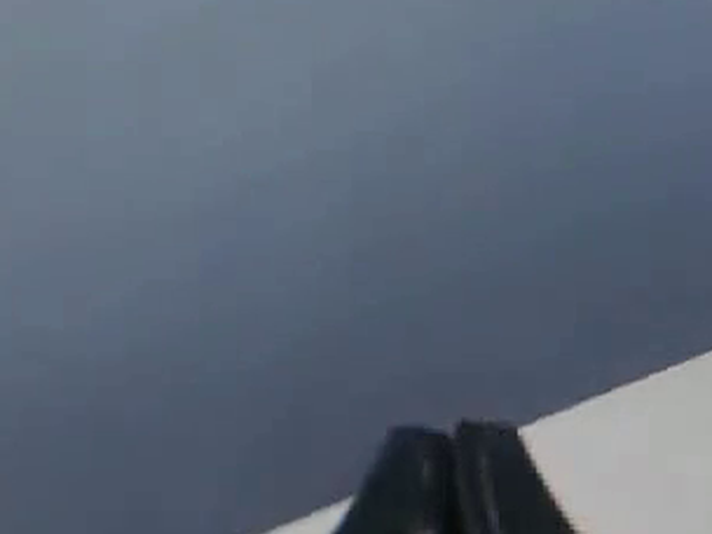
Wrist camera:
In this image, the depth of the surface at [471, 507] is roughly 9.7 cm.
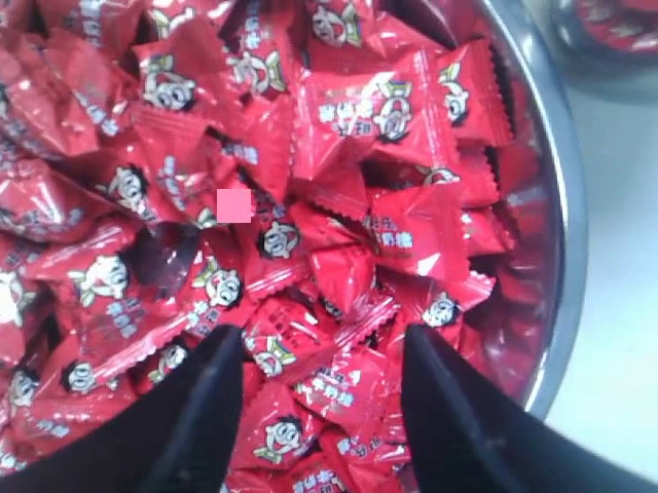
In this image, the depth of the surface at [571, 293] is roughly 14.3 cm.
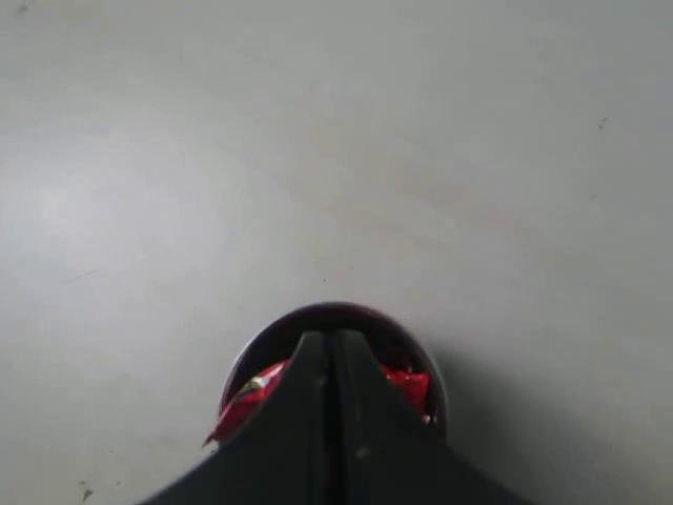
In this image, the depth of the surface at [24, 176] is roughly 27.9 cm.
